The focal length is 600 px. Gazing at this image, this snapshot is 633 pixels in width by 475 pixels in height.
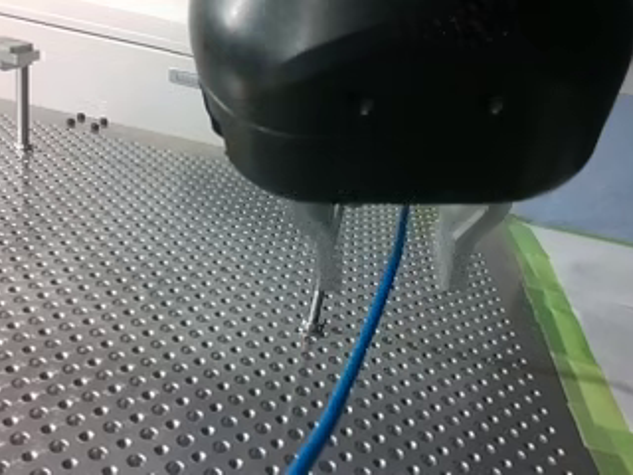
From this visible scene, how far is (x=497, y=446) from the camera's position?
374mm

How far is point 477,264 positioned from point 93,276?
0.38m

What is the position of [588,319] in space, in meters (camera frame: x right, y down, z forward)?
(0.263, 0.079, 0.569)

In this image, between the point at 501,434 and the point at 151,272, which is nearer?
the point at 501,434

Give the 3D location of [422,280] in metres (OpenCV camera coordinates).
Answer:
(0.102, 0.041, 0.573)

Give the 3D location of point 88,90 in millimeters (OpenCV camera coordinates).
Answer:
(-468, -302, 1272)

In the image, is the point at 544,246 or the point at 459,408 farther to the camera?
the point at 544,246

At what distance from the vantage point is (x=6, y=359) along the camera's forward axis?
365 millimetres

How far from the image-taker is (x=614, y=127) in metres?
1.11

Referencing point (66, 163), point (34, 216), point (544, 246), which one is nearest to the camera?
point (34, 216)

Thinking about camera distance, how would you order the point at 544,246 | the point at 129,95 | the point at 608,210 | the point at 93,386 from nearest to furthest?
the point at 93,386 → the point at 544,246 → the point at 608,210 → the point at 129,95

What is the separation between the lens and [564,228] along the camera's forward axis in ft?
2.94

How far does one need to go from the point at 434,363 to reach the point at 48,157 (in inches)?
18.50

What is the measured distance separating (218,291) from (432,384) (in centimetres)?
18.1

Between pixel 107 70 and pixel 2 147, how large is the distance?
2.102 ft

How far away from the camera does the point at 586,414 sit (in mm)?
425

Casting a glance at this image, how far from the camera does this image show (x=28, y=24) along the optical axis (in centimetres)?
122.7

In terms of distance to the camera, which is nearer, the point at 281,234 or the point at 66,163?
the point at 281,234

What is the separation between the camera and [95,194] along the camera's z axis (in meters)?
0.60

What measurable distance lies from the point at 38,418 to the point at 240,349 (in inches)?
5.15

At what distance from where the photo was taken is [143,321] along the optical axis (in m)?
0.42

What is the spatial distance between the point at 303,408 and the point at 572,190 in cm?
74.9

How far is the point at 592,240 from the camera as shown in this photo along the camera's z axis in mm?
792
